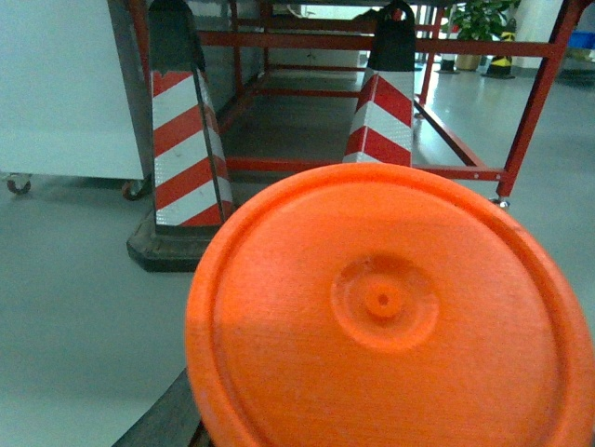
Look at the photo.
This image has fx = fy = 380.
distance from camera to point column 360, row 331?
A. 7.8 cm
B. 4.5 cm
A
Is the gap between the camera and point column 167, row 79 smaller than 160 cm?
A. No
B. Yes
B
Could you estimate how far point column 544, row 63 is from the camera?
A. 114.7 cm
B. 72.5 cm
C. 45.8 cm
A
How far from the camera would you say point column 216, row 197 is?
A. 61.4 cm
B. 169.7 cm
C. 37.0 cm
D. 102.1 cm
D
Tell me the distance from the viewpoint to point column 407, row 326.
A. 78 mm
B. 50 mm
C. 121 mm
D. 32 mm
A
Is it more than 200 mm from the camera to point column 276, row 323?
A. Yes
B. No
B
